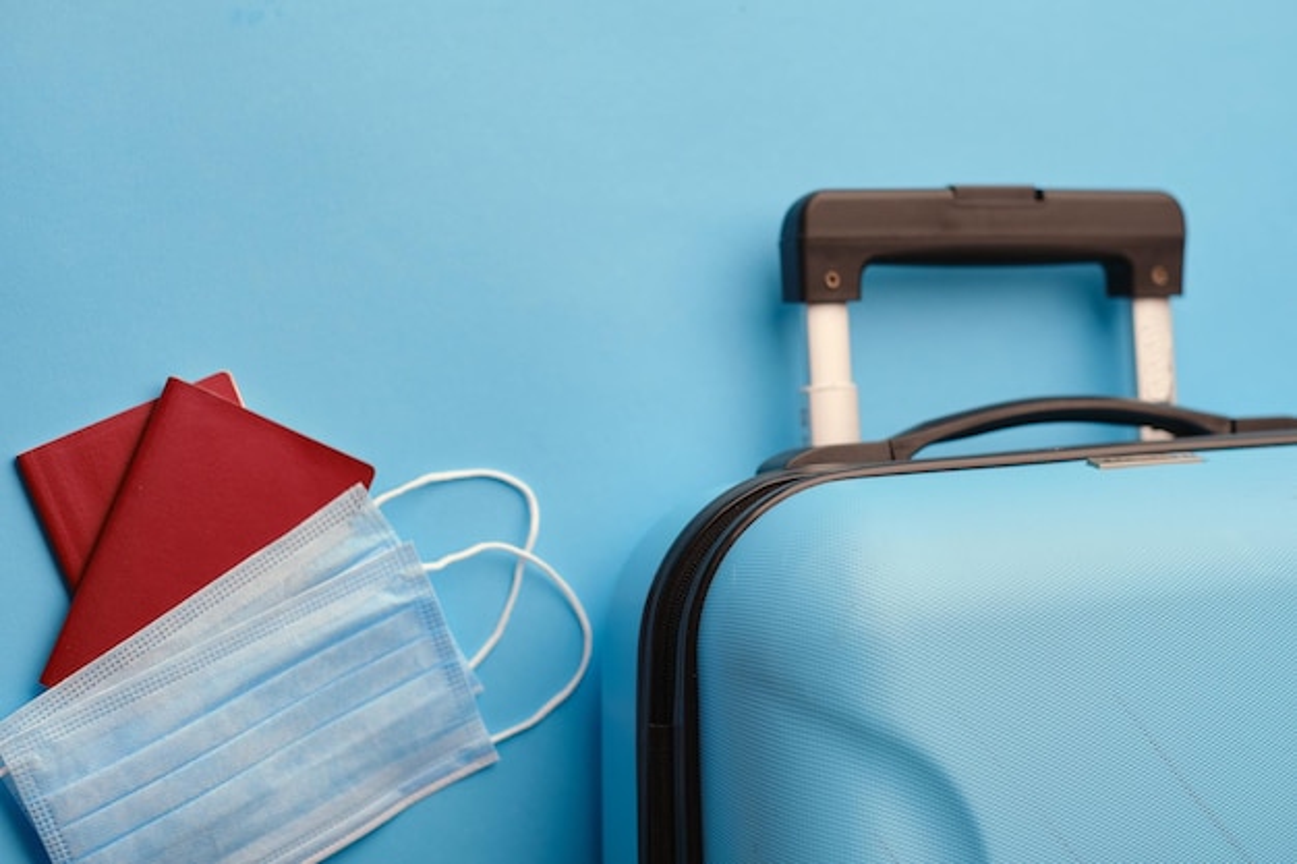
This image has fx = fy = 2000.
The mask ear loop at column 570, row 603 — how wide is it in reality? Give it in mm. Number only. 65
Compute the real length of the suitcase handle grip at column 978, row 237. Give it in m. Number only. 0.158
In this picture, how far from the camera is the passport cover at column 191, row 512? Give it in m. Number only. 0.729
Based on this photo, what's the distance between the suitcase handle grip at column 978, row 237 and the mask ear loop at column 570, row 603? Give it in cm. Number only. 21.4
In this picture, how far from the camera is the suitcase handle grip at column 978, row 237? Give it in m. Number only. 0.783
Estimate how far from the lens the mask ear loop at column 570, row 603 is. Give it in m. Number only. 0.770
